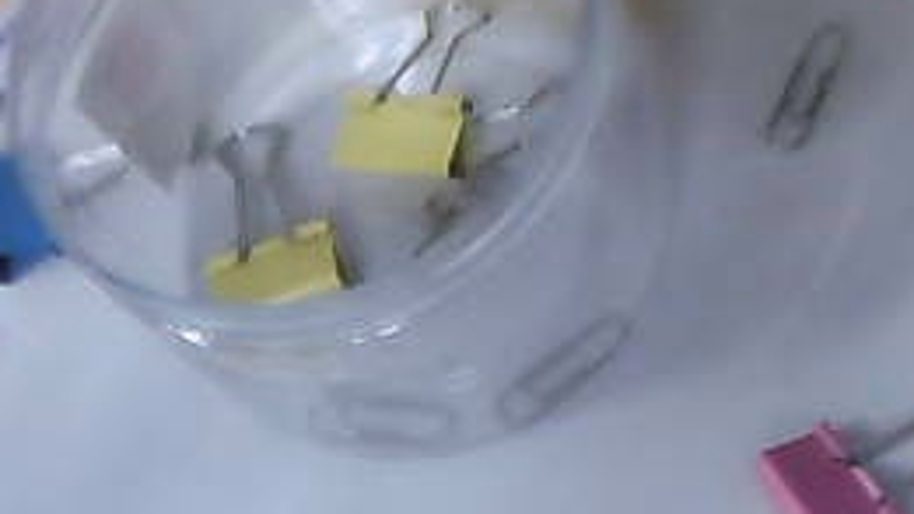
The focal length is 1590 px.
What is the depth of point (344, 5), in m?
0.328
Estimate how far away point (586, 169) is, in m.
0.243
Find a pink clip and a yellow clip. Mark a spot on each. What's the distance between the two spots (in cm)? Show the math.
Pink clip: at (824, 487), depth ≈ 26.6 cm
Yellow clip: at (390, 134), depth ≈ 30.2 cm
Offset in the image plane ≈ 10.1 cm
Depth offset = 30.2 − 26.6 = 3.6 cm
Distance = √(offset in the image plane² + depth offset²) = √(10.1² + 3.6²) = 10.7 cm
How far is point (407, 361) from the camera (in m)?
0.280
